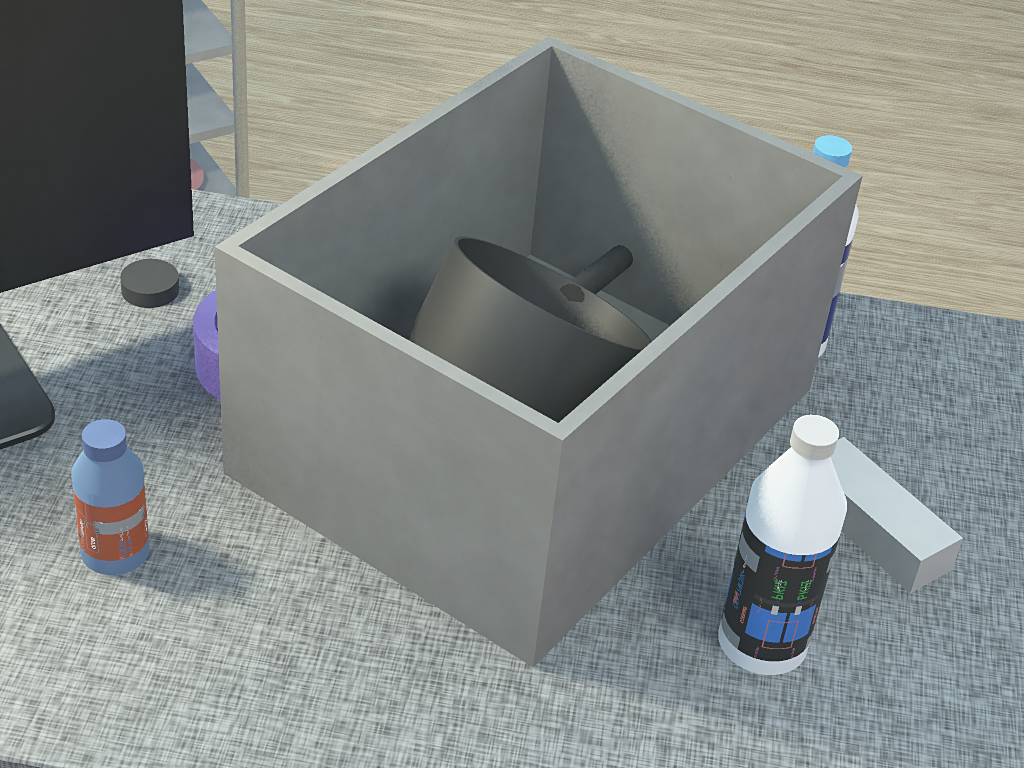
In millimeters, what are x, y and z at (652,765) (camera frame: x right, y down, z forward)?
(95, 259, 1219)

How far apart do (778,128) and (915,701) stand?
91.51 inches

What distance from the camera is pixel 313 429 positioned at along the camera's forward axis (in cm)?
129.4

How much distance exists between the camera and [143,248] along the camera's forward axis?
1463 millimetres

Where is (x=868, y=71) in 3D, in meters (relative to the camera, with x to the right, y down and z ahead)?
(0.727, -0.638, 3.667)

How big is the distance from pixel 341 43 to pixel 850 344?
7.238ft

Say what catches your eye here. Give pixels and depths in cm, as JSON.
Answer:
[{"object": "pot", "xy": [523, 331], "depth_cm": 127.8}]

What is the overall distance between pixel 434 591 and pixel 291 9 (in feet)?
8.449

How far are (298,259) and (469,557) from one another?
25.9 cm

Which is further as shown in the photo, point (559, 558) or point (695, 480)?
point (695, 480)

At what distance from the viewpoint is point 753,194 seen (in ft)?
4.743

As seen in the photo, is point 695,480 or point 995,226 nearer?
point 695,480

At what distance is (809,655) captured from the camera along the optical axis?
1.304 meters

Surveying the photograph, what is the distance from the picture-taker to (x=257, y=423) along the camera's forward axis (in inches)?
52.54

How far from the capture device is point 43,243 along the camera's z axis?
1405mm

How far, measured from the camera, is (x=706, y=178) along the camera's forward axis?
4.814 feet

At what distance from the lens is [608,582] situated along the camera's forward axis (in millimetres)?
1327

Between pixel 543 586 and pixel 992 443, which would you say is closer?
pixel 543 586
